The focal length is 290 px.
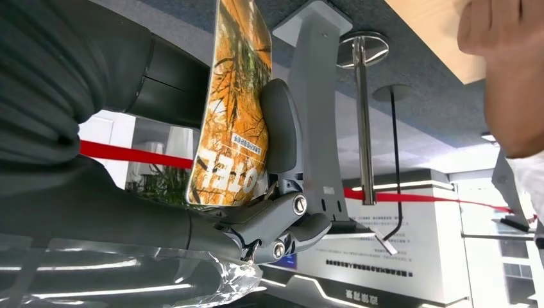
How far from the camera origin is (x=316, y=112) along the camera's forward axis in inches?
55.41

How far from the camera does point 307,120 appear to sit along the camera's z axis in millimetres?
1358

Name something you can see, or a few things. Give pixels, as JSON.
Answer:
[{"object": "orange-printed card", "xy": [232, 109]}]
